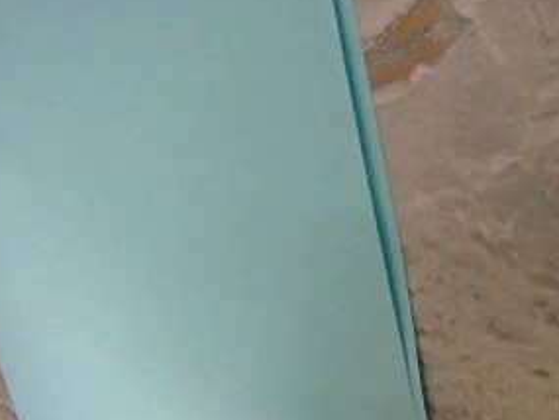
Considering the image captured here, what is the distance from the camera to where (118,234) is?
118 millimetres

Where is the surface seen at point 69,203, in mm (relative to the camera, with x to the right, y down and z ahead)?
(-33, -1, 123)

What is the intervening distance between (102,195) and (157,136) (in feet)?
0.06

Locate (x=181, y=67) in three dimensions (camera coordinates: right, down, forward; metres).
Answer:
(-0.012, -0.018, 0.095)

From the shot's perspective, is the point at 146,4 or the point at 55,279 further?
the point at 55,279

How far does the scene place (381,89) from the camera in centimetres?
7.7

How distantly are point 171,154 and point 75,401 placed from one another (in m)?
0.07

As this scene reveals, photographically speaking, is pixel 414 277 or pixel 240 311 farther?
pixel 240 311

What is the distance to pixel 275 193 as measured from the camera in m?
0.09

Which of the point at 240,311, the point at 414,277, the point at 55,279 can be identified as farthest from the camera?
the point at 55,279

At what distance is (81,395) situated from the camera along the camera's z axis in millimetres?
145

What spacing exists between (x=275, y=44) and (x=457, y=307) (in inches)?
1.37

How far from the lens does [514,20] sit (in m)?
0.07

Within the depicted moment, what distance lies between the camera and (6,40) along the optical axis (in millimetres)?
118

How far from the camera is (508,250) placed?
74mm

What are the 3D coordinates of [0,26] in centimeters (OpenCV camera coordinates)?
(-4.2, -2.8, 11.8)

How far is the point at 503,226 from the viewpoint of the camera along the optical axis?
74mm

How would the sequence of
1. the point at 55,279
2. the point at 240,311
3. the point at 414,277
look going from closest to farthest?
1. the point at 414,277
2. the point at 240,311
3. the point at 55,279

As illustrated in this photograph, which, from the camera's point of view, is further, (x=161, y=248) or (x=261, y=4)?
(x=161, y=248)

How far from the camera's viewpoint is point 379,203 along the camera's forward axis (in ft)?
0.27

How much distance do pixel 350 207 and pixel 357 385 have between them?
2.4 centimetres

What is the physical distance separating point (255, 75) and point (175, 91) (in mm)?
14
